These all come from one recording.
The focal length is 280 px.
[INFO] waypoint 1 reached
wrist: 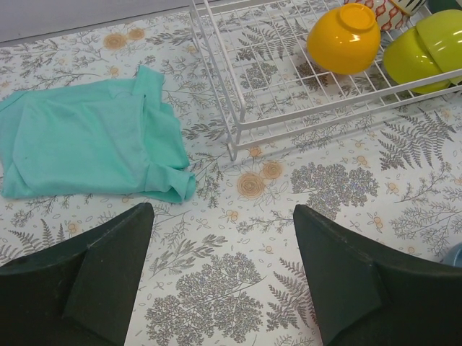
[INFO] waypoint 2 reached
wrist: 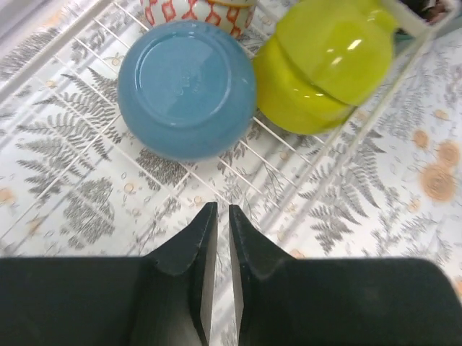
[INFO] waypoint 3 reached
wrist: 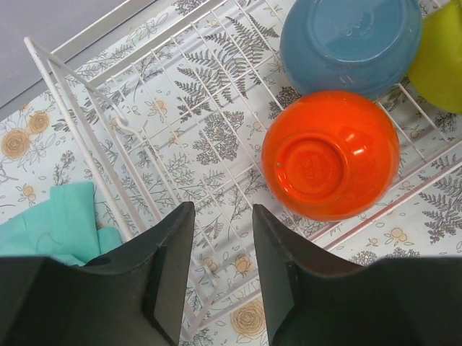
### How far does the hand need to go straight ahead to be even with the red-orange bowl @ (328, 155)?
5.2cm.

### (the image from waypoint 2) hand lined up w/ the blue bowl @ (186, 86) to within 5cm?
Yep.

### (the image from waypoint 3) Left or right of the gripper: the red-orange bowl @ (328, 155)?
Right.

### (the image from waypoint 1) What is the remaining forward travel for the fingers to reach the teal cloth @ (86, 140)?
21.6cm.

